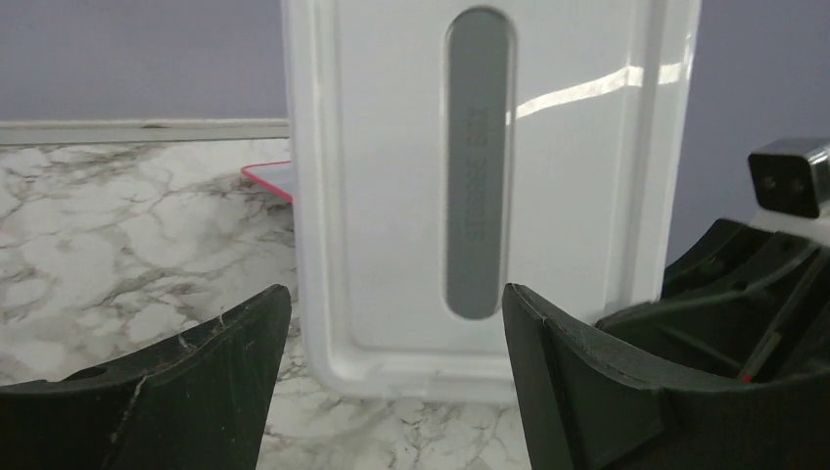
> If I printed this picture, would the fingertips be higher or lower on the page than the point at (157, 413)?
higher
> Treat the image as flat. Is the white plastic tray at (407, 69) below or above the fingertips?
above
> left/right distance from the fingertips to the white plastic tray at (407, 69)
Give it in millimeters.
right by 2
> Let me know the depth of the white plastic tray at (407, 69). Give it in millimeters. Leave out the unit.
219
